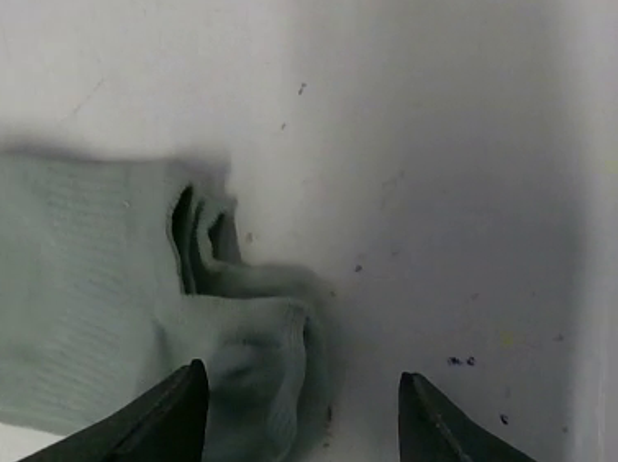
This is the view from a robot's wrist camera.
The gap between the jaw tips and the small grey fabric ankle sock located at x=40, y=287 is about 3.6 inches.
